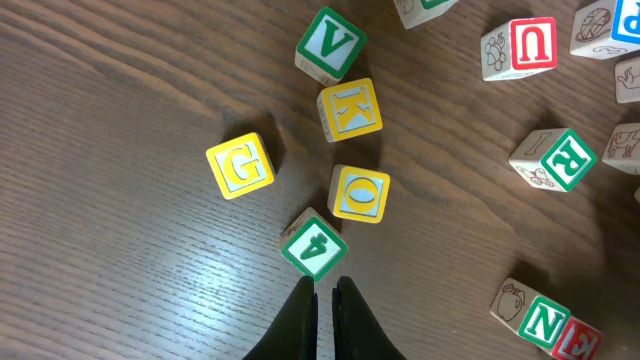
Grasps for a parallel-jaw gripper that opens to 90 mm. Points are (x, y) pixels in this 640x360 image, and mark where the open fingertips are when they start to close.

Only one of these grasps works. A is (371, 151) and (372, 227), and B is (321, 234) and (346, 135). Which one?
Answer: A

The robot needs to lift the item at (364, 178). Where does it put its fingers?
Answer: [[313, 175], [392, 203]]

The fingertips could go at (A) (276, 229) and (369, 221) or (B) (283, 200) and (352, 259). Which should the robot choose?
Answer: B

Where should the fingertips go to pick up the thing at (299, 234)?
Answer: [[281, 211], [340, 265]]

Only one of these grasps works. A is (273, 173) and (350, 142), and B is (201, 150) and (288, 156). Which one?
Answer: B

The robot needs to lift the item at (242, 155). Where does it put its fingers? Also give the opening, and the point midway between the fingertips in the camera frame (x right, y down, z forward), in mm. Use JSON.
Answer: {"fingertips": [[205, 179], [285, 149]], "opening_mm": 53, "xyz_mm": [-47, -10, 202]}

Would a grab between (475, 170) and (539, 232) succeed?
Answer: No

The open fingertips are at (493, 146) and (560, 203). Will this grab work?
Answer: Yes

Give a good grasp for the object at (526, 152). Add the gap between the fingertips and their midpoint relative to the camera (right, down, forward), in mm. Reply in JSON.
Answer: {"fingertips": [[521, 206], [558, 110]], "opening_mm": 71, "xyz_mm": [151, -15, 224]}

